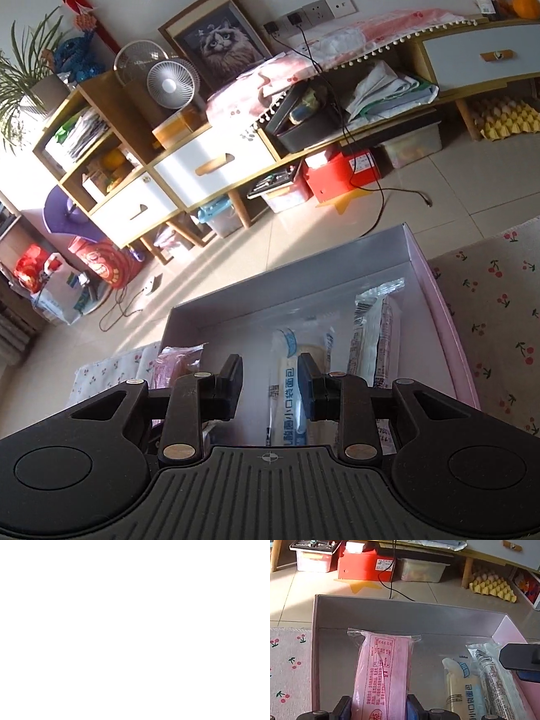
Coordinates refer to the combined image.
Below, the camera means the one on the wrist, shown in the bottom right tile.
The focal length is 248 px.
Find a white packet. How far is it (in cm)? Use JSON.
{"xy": [463, 694], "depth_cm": 21.3}
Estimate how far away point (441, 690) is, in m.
0.248
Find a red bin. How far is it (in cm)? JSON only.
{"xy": [366, 564], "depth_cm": 95.2}
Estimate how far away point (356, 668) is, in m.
0.245
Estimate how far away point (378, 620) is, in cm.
27.7
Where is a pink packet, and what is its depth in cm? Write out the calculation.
Location: (381, 683)
Endpoints: (352, 697), (406, 697)
Size in the image = 406 − 352 = 54 px
Physical size ≈ 3.2 cm
Distance = focal length × physical size ÷ size in the image = 248 × 3.2 ÷ 54 = 14.7 cm
